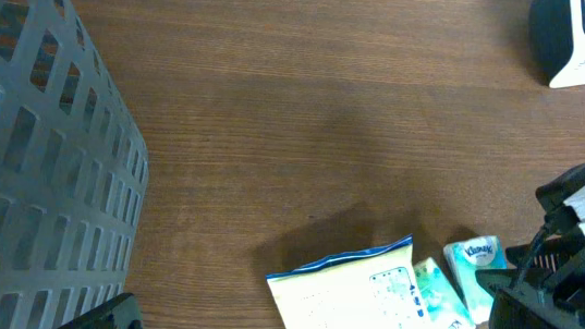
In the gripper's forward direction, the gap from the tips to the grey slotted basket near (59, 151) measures 10.5 centimetres.
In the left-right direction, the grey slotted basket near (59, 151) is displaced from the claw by 13.8 centimetres left.
